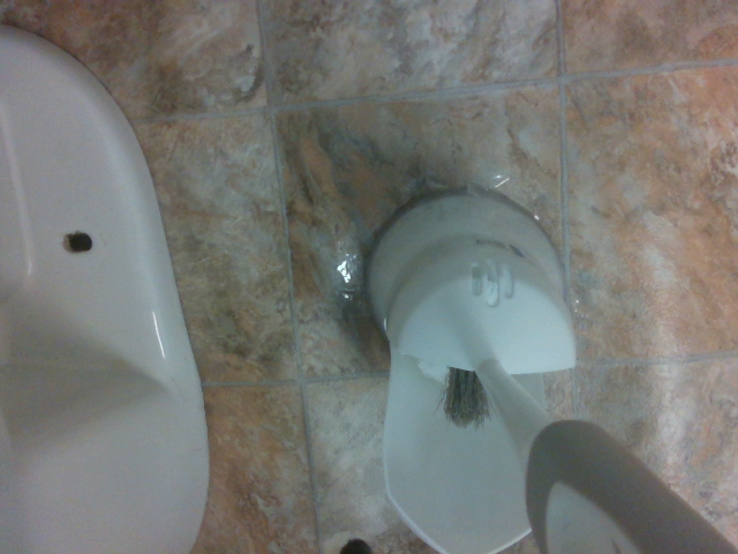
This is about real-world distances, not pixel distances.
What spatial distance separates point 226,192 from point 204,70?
8.1 cm

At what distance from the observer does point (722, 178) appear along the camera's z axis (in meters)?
0.463

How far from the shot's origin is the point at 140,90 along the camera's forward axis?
0.471m

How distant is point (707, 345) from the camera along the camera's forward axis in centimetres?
48.5

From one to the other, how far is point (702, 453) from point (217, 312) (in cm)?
35.8

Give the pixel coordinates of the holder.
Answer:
(474, 287)

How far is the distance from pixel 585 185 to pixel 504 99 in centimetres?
7.8

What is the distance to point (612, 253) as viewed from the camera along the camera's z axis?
1.561 feet

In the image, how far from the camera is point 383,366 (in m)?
0.498

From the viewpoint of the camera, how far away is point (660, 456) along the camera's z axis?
0.501 metres

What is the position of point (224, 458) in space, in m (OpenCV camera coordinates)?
(-0.108, 0.140, 0.518)

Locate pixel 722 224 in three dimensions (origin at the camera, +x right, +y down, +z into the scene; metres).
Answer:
(0.233, -0.029, 0.468)

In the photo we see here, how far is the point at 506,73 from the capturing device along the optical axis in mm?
458

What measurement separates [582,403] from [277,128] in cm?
28.6

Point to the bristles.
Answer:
(464,398)

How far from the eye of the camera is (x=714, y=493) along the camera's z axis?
0.505 m
